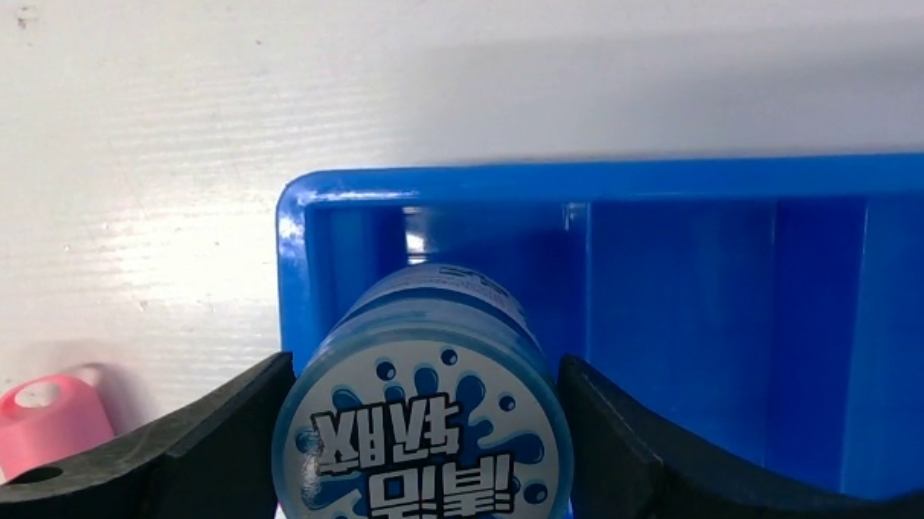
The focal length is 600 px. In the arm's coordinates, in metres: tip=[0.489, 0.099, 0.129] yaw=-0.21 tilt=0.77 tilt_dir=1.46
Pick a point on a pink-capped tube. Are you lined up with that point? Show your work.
Pink-capped tube: pixel (51, 419)
Spot straight below the gripper: (425, 370)
Offset right in the image ≈ -0.166 m
Offset up in the image ≈ -0.042 m
Image right, in the arm's axes = (cos(yaw), sin(yaw)) = (cos(-0.21), sin(-0.21)) = (0.978, -0.208)
Image up, in the arm's axes = (-sin(yaw), cos(yaw)) = (0.208, 0.978)
Move = offset right · image right + offset up · image up = -0.166 · (0.978, -0.208) + (-0.042) · (0.208, 0.978) = (-0.171, -0.007) m
Target = tip + move = (0.489, 0.099) + (-0.171, -0.007) = (0.318, 0.092) m
Distance to move = √((-0.171)² + (-0.007)²) = 0.171 m
Lined up (within 0.02 m)? 0.171 ≥ 0.02, so no
